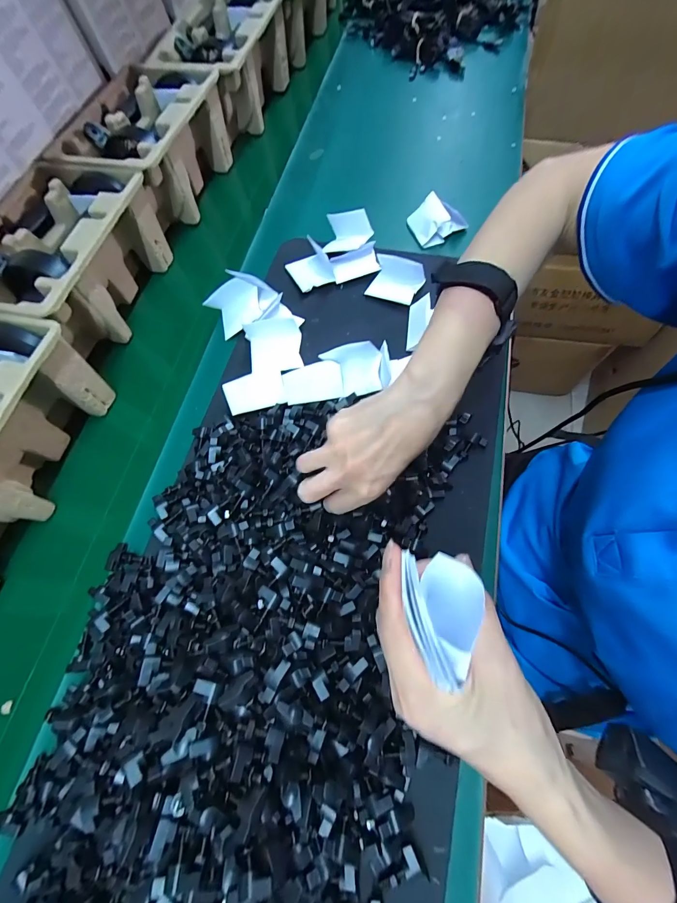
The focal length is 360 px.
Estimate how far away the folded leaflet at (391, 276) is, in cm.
43.0
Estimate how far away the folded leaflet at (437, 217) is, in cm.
47.3
